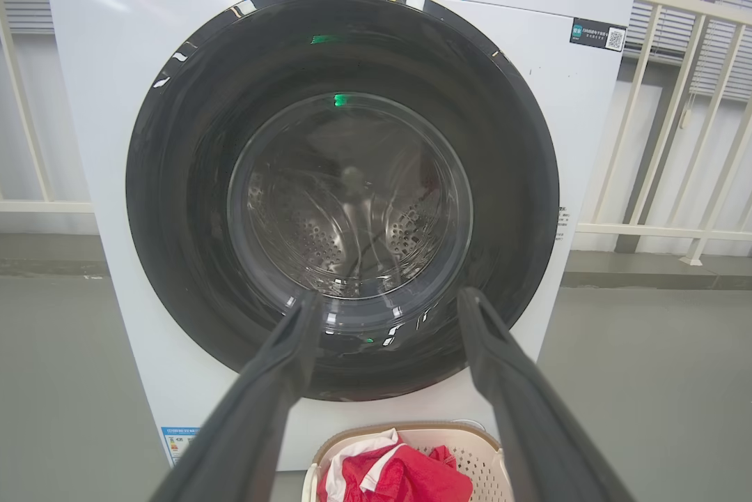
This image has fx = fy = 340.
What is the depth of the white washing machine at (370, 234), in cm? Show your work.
Actual span ≈ 60.8 cm
Endpoints: (101, 234), (572, 234)
Span in pixels = 572 - 101 = 471 px
Depth = focal length · actual span / span in pixels = 340 · 60.8 / 471 = 43.9 cm
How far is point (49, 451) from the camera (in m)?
0.54
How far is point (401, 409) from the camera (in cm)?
56.9
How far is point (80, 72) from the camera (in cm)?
33.6
